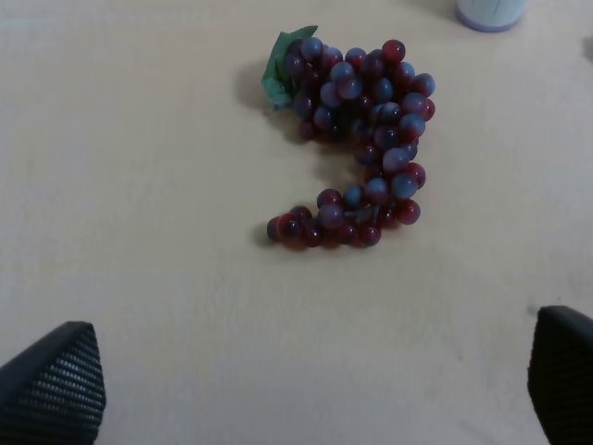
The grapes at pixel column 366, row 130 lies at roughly 0.43 m from the camera.
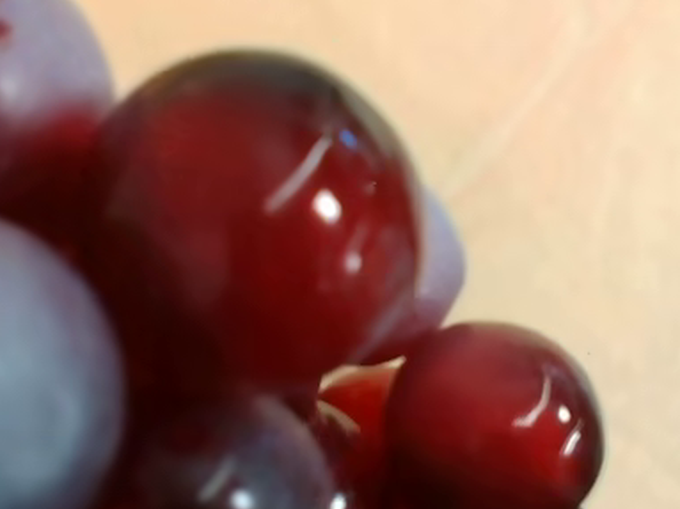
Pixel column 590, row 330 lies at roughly 0.28 m from the camera.
